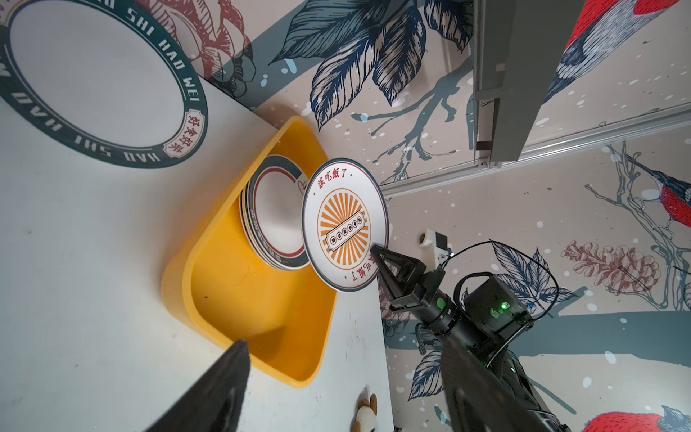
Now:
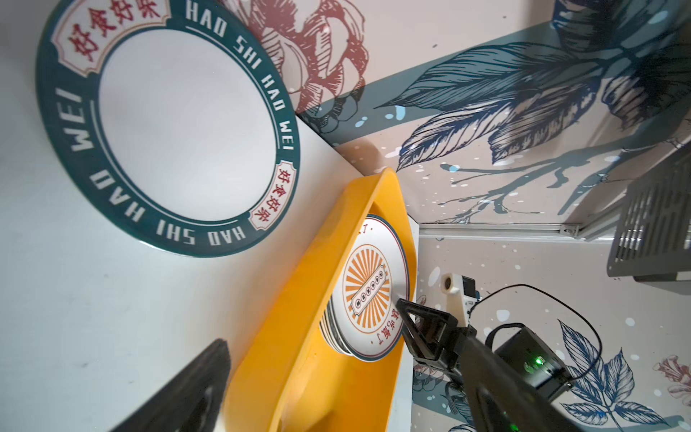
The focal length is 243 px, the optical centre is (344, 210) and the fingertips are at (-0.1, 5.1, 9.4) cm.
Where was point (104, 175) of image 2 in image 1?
[23, 95]
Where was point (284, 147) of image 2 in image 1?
[191, 99]
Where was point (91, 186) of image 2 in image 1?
[14, 100]
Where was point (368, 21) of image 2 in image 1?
out of view
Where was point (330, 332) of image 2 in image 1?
[265, 250]
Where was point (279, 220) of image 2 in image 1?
[192, 152]
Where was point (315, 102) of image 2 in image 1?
[217, 66]
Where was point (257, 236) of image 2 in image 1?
[172, 161]
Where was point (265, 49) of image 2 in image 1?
[156, 19]
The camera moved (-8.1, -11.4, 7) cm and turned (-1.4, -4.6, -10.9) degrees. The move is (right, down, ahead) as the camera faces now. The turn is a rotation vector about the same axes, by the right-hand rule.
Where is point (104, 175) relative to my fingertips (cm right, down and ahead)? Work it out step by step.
In image 1: (23, 95)
Lens distortion: small
With the camera's turn undone = (23, 95) rotated by (1.4, 4.6, 10.9) degrees = (92, 46)
Disparity in y = 46 - 175 = -129 px
Pixels from centre = 46 - 210 = -164 px
Depth = (focal length · move down - pixels from centre · move ahead) / disparity = (243 · (-11.4) - (-164) · 7) / (-129) = (-2770.2 - (-1148)) / (-129) = -1622.2 / (-129) = 12.6 cm
Right of the camera = (x - centre x) · depth / focal length = (104 - 344) · 12.6 / 243 = -12.4 cm
Down from the camera = (y - centre y) · depth / focal length = (175 - 210) · 12.6 / 243 = -1.8 cm
Offset = (right, down, depth) - fingertips = (-12.4, -1.8, 12.6) - (-0.1, 5.1, 9.4) = (-12.3, -6.9, 3.2) cm
Is that point where the fingertips would close? no
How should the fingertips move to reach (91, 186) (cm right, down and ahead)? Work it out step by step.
In image 1: (14, 100)
Lens distortion: small
With the camera's turn undone = (14, 100) rotated by (1.4, 4.6, 10.9) degrees = (84, 49)
Disparity in y = 49 - 186 = -137 px
Pixels from centre = 49 - 210 = -161 px
Depth = (focal length · move down - pixels from centre · move ahead) / disparity = (243 · (-11.4) - (-161) · 7) / (-137) = (-2770.2 - (-1127)) / (-137) = -1643.2 / (-137) = 12.0 cm
Right of the camera = (x - centre x) · depth / focal length = (91 - 344) · 12.0 / 243 = -12.5 cm
Down from the camera = (y - centre y) · depth / focal length = (186 - 210) · 12.0 / 243 = -1.2 cm
Offset = (right, down, depth) - fingertips = (-12.5, -1.2, 12.0) - (-0.1, 5.1, 9.4) = (-12.4, -6.3, 2.6) cm
Is that point where the fingertips would close? no
